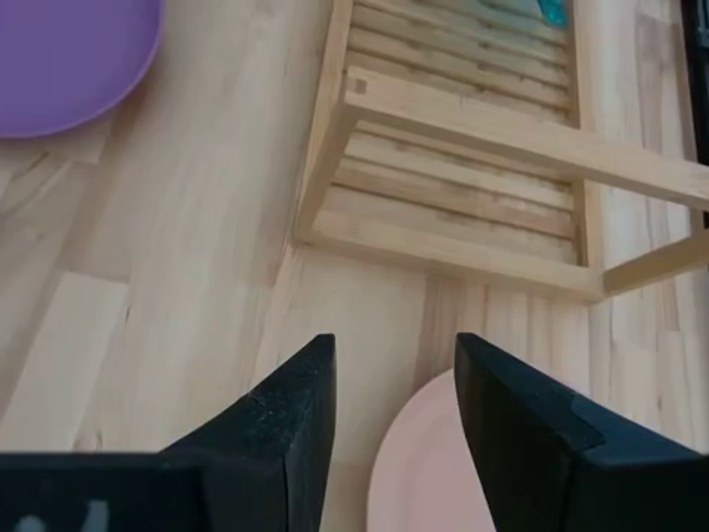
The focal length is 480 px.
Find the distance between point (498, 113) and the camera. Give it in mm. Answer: Estimated at 216 millimetres.
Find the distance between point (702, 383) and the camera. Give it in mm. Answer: Estimated at 406 millimetres.
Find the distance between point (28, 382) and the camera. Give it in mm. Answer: Estimated at 283 millimetres.
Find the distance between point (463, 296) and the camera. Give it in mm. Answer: Estimated at 373 millimetres.
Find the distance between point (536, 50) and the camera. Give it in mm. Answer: Estimated at 477 millimetres.
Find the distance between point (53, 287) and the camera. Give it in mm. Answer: Estimated at 302 millimetres.
